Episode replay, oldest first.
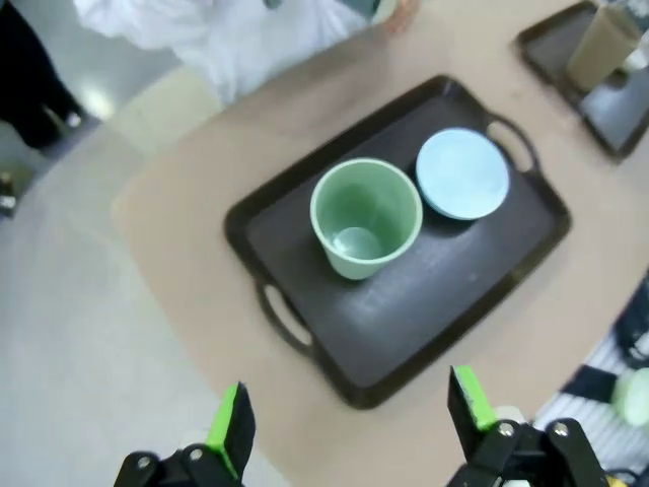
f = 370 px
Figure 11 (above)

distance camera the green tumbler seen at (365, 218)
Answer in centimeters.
41.1 cm.

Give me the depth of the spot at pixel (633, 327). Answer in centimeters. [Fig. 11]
55.8 cm.

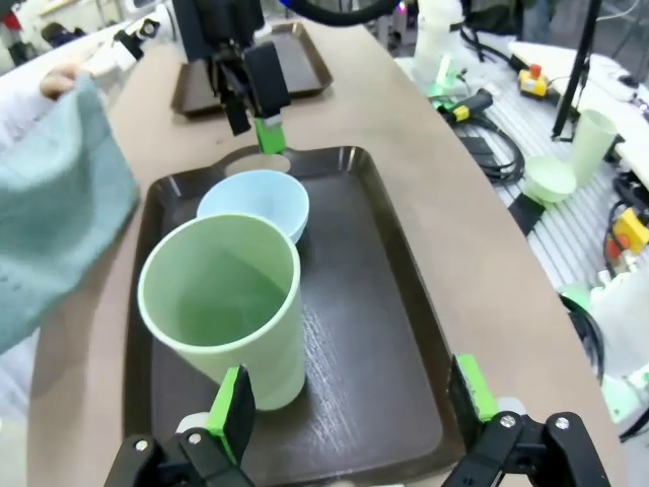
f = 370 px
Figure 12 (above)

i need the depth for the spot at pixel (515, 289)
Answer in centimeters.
36.2 cm.

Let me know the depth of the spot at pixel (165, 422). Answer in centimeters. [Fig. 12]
27.7 cm.

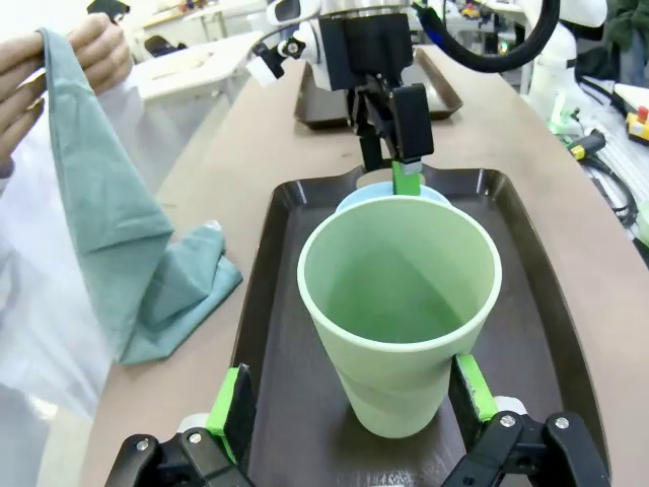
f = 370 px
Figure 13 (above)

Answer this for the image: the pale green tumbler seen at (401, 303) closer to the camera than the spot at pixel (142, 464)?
No.

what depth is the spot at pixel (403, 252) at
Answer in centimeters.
18.6 cm.

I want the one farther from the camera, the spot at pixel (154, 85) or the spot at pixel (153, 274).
The spot at pixel (154, 85).

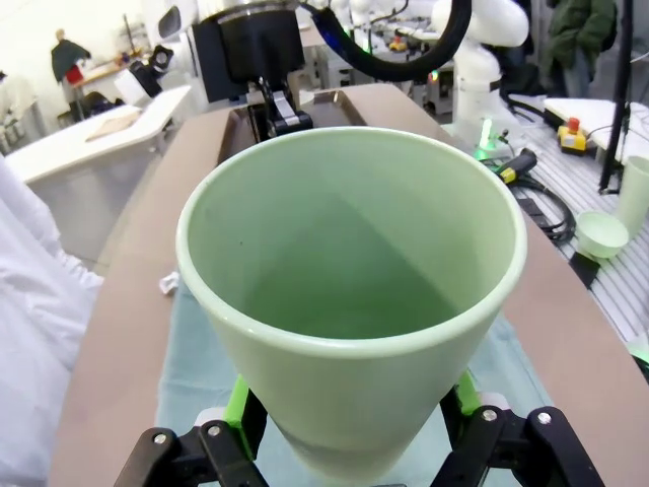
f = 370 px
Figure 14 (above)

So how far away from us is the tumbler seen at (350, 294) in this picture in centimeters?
15.4 cm.

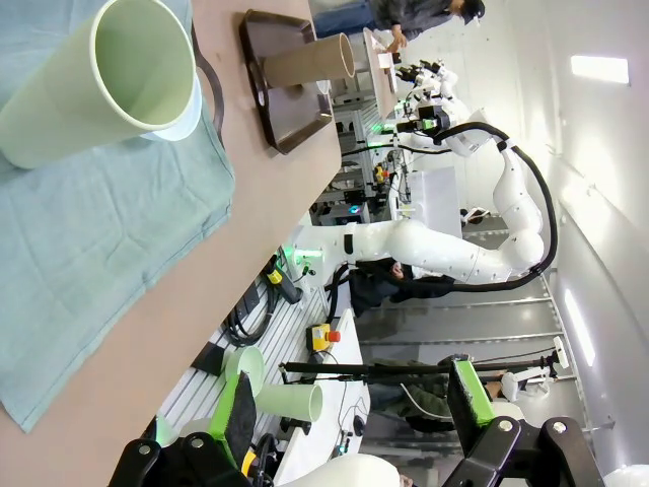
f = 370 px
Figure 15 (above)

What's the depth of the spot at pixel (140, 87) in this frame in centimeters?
21.0 cm.

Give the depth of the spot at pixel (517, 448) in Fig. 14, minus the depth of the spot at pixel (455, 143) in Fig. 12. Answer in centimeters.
-42.7 cm.

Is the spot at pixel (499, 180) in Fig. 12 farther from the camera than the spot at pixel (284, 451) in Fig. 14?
Yes.

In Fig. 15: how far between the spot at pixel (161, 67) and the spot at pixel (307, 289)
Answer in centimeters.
99.0 cm.

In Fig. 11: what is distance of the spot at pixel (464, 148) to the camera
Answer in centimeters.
41.6 cm.

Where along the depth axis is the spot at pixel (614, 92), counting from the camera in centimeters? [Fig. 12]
87.9 cm.

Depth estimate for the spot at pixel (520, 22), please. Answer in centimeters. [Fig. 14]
63.9 cm.

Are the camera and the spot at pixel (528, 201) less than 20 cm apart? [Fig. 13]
No.

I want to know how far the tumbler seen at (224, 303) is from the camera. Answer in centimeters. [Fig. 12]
25.8 cm.

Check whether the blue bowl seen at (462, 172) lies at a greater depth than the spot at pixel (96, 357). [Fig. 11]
No.

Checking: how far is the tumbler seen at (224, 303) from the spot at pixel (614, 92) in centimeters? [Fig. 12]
134.6 cm.

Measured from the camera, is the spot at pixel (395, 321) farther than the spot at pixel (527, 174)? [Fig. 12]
No.

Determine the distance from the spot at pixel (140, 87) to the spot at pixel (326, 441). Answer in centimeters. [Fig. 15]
119.2 cm.

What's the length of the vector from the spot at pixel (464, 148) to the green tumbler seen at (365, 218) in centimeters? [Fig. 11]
15.4 cm.

